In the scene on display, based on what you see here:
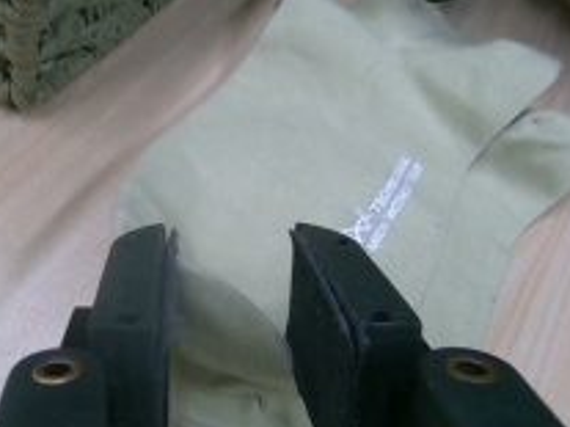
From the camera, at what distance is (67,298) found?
0.13 meters

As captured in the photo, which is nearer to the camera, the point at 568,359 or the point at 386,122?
the point at 568,359

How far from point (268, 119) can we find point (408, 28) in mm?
78

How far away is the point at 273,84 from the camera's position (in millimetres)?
190

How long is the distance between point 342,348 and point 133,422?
0.03m

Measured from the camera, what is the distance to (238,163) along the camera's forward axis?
0.17 meters

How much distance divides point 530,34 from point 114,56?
0.586 feet

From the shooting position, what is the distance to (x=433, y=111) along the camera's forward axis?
207 mm

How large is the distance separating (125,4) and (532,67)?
0.14 meters

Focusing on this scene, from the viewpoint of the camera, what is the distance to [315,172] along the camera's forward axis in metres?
0.18

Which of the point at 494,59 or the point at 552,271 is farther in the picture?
the point at 494,59

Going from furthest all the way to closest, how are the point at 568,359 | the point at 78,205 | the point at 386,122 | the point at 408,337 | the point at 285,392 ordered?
the point at 386,122 → the point at 568,359 → the point at 78,205 → the point at 285,392 → the point at 408,337

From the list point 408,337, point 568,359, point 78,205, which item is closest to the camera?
point 408,337

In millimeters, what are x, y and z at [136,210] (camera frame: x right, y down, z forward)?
(-37, -1, 144)

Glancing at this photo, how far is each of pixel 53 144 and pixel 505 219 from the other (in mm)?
137

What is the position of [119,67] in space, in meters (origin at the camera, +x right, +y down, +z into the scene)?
(-0.050, -0.044, 0.175)

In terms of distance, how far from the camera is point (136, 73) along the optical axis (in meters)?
0.18

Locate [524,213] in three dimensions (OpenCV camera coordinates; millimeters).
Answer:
(72, 0, 202)

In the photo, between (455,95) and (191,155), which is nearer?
(191,155)

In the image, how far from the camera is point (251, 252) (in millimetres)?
148

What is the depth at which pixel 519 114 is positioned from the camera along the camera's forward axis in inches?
8.32

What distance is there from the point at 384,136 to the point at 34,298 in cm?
11.8

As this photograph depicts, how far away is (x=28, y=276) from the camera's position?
0.13 m
